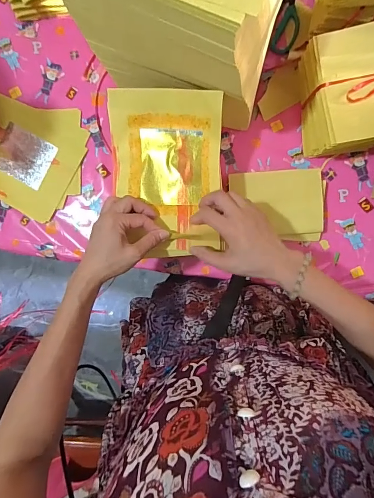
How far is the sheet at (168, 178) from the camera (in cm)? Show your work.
Edge pixels: (164, 88), (164, 257)
Physical size: about 24.3 cm
Size in pixels = 257 - 88 = 169 px
Focal length: about 330 px
Distance = focal length * physical size / size in pixels = 330 * 24.3 / 169 = 47.4 cm
